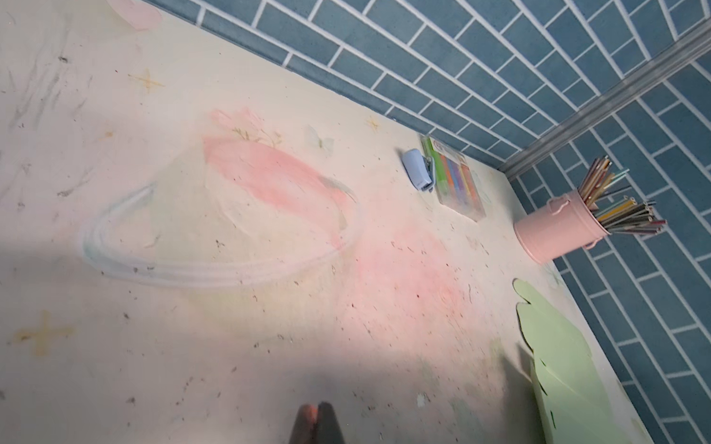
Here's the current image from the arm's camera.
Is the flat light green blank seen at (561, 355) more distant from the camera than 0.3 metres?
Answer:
Yes.
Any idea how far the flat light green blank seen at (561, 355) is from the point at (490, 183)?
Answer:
0.342 metres.
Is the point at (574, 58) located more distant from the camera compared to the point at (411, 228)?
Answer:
Yes.
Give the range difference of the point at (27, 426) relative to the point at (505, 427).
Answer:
-0.233 metres.
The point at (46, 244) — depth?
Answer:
0.169 metres.
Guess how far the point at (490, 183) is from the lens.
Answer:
0.744 metres.
